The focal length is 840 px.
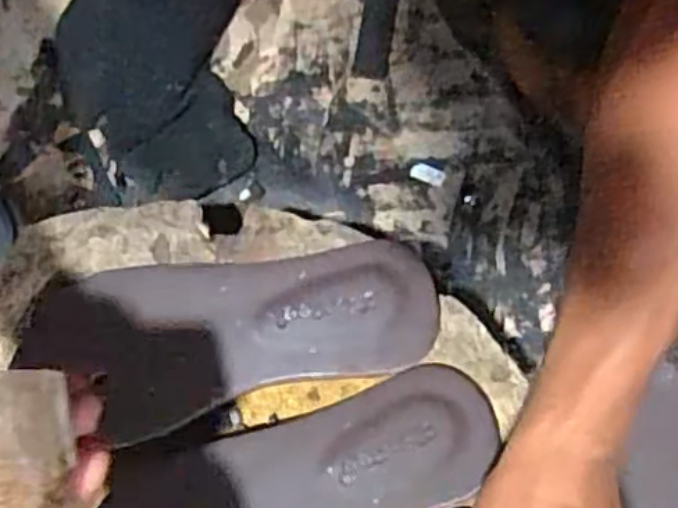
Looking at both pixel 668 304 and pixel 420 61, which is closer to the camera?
pixel 668 304

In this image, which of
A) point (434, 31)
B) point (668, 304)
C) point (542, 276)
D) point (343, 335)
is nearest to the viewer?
point (668, 304)

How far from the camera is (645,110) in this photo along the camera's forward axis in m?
0.336

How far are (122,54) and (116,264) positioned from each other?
181 millimetres

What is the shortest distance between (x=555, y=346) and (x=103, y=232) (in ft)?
0.855

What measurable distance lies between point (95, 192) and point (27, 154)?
0.055m

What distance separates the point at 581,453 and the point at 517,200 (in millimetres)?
244

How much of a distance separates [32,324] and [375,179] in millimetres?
233

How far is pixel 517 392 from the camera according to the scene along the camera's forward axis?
44.4 centimetres

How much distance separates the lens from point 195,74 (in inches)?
22.98

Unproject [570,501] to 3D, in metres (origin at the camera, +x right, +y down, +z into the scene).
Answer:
(0.094, 0.101, 0.338)

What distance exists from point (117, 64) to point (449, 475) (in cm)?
35.9

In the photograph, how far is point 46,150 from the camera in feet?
1.898

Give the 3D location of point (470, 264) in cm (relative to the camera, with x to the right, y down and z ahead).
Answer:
(8.6, 0.7, 54.8)

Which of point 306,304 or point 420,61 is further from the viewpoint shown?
point 420,61

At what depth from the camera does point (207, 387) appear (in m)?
0.431

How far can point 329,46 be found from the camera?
591mm

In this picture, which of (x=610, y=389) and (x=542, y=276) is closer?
(x=610, y=389)

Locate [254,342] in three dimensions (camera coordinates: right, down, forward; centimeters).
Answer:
(-4.4, 4.6, 43.7)

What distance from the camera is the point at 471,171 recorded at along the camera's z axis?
565 millimetres

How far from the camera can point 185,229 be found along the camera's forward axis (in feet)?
1.563

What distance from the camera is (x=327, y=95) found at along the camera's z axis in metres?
0.578

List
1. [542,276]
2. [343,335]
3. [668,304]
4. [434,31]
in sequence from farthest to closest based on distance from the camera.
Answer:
[434,31] > [542,276] > [343,335] > [668,304]
